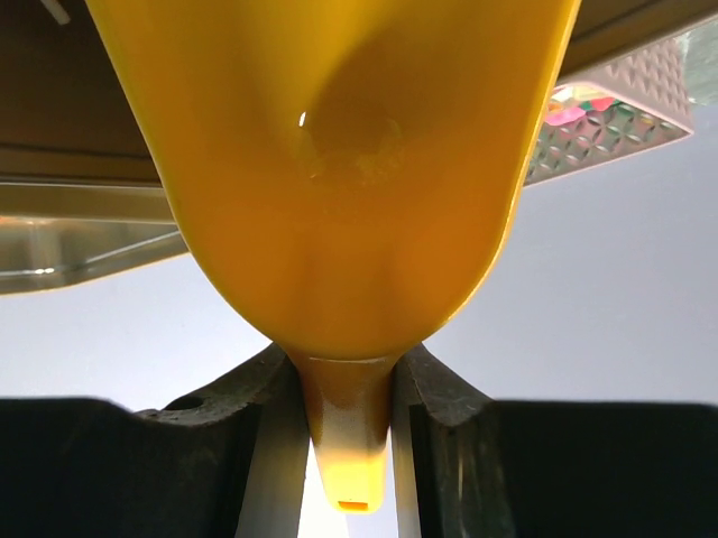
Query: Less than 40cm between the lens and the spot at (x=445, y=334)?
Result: no
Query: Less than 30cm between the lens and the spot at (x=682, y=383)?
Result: no
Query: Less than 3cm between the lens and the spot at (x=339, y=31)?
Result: no
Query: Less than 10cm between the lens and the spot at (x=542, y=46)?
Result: yes
